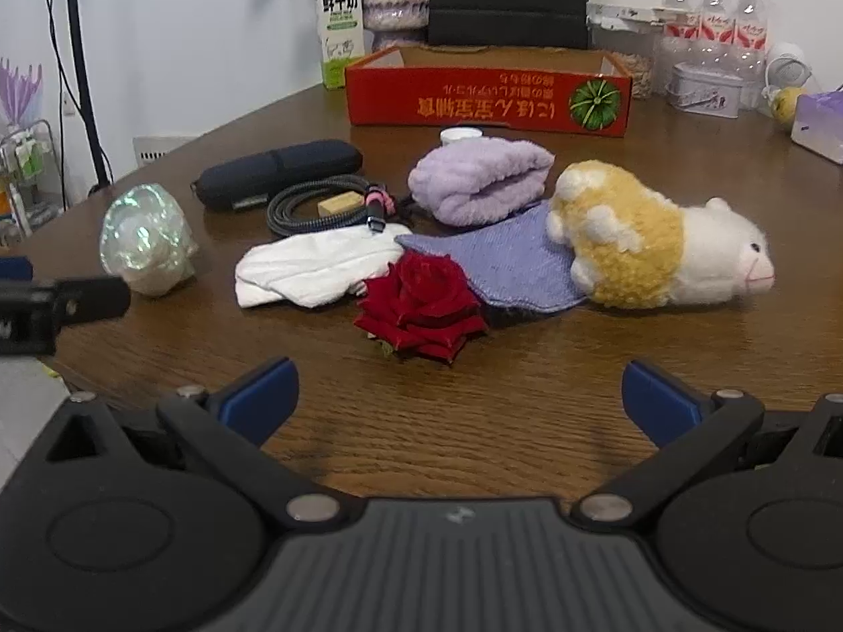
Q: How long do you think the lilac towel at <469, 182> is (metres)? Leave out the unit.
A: 0.102
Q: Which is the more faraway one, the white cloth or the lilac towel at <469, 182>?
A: lilac towel
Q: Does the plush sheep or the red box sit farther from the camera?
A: red box
